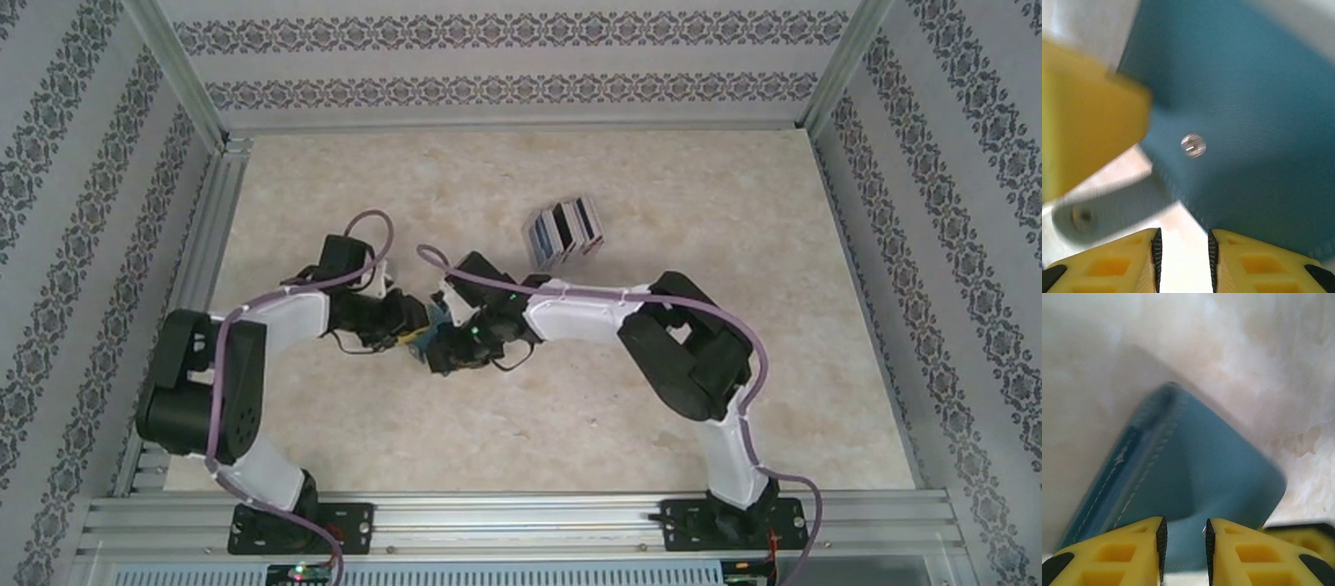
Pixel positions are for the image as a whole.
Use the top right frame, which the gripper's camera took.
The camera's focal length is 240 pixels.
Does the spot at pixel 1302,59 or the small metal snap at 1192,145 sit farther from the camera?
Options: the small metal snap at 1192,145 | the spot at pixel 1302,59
the small metal snap at 1192,145
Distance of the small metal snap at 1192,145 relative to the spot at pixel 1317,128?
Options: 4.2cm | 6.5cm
4.2cm
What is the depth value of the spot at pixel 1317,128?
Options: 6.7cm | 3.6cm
6.7cm
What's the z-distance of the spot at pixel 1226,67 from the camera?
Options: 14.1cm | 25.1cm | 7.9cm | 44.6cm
7.9cm
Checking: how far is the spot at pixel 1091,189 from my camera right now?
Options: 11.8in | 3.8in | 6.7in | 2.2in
6.7in
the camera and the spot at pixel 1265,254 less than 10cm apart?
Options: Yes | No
Yes
